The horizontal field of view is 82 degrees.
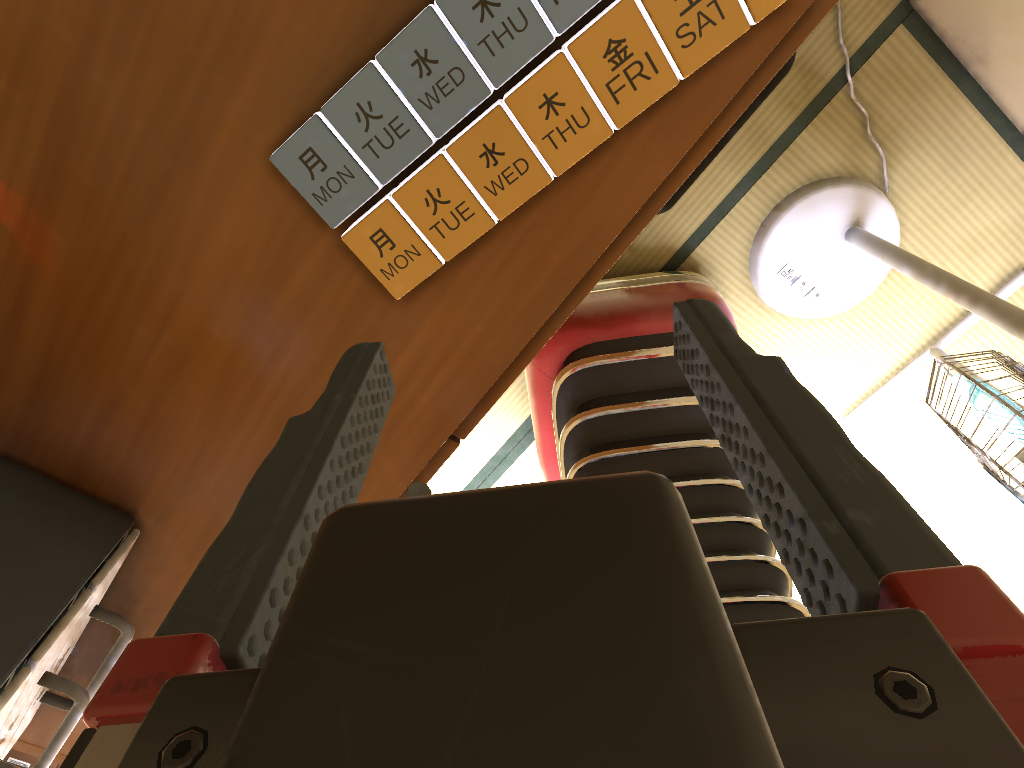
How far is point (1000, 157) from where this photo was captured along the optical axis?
122.0 cm

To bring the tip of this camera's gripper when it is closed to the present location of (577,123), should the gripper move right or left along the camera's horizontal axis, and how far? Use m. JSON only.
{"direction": "right", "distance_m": 0.023}

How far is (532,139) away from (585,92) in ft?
0.093

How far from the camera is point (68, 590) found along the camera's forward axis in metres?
0.335

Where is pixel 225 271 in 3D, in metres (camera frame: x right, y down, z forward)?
(-0.150, -0.059, 0.309)

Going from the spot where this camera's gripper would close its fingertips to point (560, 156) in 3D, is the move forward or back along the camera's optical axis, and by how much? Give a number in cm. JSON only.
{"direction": "forward", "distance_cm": 8.8}

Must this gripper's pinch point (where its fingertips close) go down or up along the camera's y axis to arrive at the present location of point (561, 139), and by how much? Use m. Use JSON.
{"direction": "up", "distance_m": 0.095}

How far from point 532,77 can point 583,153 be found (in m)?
0.037

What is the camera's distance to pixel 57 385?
0.343 m

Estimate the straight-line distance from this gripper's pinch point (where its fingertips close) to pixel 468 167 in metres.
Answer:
0.126

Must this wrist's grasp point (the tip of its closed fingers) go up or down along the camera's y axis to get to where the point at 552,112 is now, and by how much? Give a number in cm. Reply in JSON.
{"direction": "up", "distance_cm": 10.4}

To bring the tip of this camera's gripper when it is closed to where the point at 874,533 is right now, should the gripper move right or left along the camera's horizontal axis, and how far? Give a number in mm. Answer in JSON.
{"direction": "right", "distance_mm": 44}

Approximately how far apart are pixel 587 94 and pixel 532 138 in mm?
28

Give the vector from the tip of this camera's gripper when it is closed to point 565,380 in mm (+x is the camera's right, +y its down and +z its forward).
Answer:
(101, 3, 996)

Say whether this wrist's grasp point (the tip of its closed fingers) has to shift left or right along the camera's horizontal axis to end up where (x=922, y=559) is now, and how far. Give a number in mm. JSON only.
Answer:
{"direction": "right", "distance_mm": 48}

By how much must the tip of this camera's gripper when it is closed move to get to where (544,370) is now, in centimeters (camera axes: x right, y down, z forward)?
(6.1, -1.7, 103.5)

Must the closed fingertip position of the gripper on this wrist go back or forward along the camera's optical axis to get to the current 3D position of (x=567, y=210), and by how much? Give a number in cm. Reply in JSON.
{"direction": "forward", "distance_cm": 12.4}

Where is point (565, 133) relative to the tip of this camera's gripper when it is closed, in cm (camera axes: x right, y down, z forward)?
(1.8, -9.7, 8.4)

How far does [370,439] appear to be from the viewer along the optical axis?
5.75 inches

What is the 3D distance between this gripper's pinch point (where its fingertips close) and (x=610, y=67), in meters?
0.143
